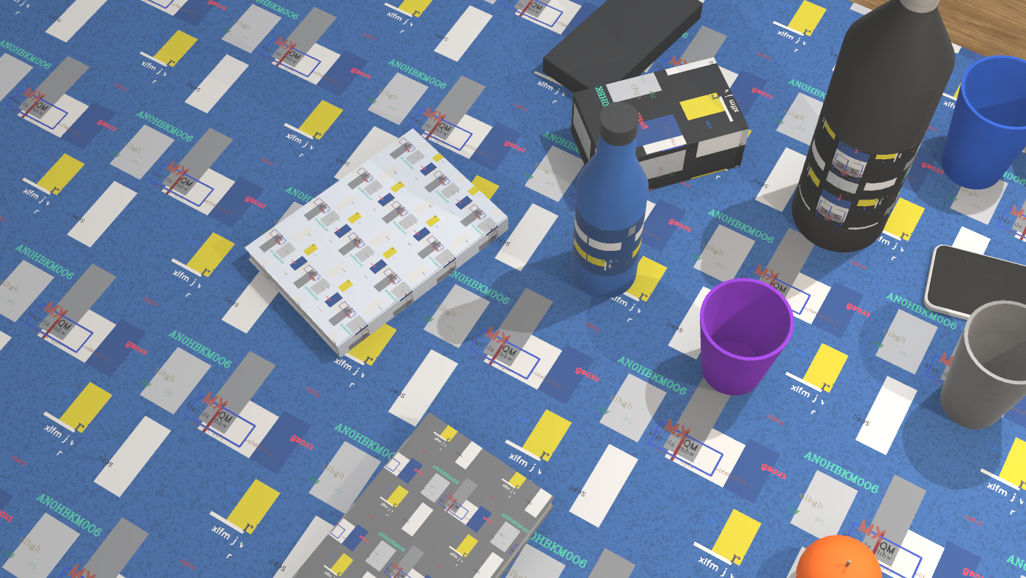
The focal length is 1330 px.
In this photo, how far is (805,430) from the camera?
114.4cm

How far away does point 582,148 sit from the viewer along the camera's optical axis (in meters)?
1.274

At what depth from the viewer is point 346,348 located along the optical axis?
46.36 inches

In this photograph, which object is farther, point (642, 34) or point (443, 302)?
point (642, 34)

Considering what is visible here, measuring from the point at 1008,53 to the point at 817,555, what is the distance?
138.1 cm

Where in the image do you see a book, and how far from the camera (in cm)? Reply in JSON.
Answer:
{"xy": [377, 240], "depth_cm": 121.8}

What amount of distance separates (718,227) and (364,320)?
342 mm

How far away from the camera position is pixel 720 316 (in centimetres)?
114.8

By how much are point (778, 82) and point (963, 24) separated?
998 millimetres

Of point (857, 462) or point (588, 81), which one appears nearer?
point (857, 462)

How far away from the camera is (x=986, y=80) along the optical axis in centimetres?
122.5

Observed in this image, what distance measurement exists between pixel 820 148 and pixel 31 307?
0.719 meters

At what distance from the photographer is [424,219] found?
122.9 cm

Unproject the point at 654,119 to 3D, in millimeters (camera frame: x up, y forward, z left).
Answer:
(157, 1233, -131)

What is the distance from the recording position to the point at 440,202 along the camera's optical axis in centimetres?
123.8

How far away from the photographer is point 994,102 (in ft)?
4.089

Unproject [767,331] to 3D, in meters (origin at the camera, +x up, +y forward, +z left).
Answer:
(-0.037, 1.144, -0.219)

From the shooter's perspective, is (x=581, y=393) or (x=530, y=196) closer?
(x=581, y=393)
